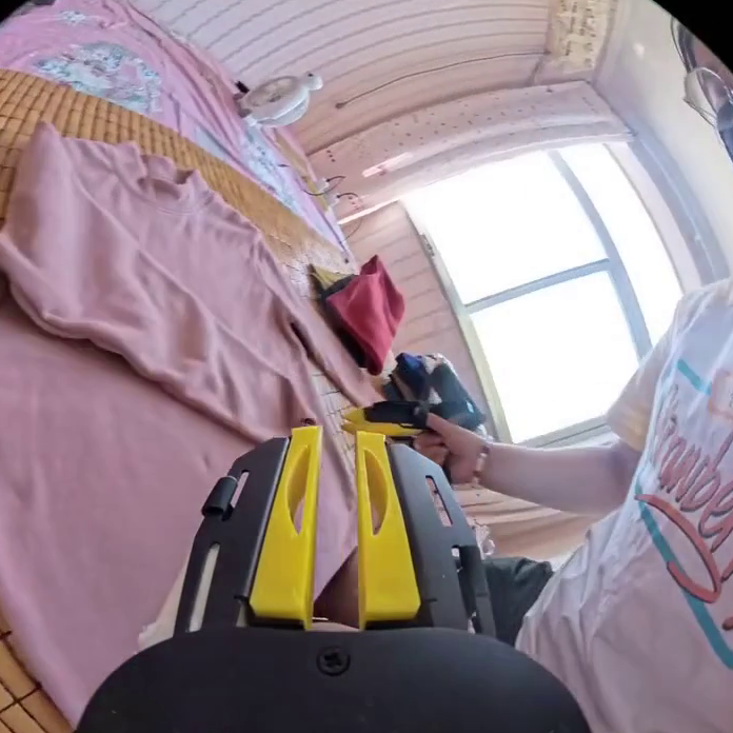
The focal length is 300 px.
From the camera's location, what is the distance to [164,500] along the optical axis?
0.728 feet

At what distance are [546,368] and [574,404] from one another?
0.408 m

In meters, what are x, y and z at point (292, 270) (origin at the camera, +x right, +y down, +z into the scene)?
(-0.200, -0.272, 0.797)

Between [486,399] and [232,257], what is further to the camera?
[486,399]

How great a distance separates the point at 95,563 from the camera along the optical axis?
13.3cm

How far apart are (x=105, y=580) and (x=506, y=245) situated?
268.6 centimetres

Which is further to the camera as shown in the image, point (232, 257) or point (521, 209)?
point (521, 209)

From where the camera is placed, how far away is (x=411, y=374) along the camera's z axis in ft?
3.648

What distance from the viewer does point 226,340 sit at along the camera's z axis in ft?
1.372

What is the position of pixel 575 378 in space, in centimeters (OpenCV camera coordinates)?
(172.3, 2.1, 212.6)

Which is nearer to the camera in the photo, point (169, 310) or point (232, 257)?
point (169, 310)

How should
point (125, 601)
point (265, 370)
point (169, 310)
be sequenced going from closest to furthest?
point (125, 601), point (169, 310), point (265, 370)

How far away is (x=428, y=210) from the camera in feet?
7.473

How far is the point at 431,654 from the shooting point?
0.122 ft

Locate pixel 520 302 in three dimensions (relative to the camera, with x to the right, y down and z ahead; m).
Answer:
(1.218, -0.545, 2.201)

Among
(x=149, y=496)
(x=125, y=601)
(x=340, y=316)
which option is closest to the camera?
(x=125, y=601)

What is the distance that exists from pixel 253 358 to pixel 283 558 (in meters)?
0.432

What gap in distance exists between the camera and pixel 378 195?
2.144 m

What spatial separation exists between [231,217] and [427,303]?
6.117 ft

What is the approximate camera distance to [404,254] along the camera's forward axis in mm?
2272

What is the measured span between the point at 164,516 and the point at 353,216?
7.744 feet

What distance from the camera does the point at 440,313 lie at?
2235 millimetres

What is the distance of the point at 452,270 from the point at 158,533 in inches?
96.21
